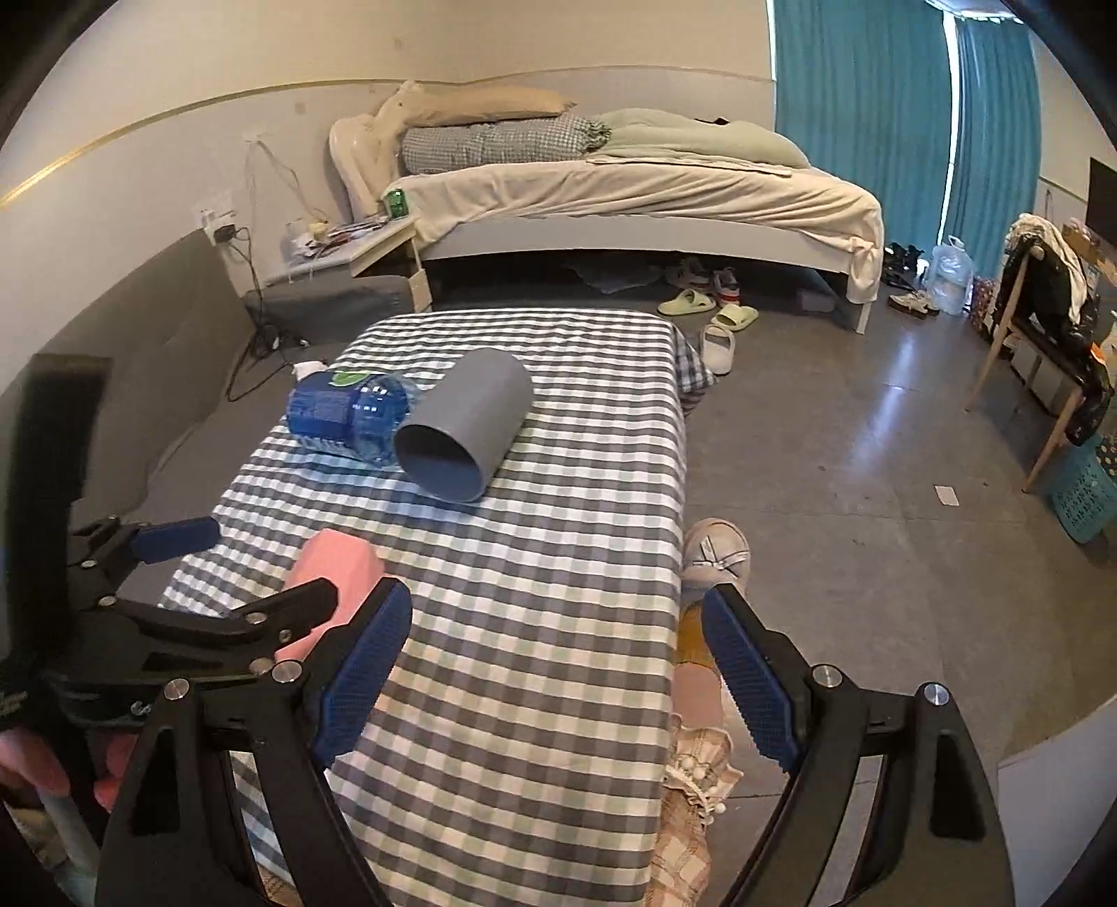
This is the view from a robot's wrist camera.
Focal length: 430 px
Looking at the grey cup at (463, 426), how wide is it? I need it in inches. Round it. 3
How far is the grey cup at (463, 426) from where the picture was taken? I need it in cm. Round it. 26
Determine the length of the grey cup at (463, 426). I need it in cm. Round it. 11
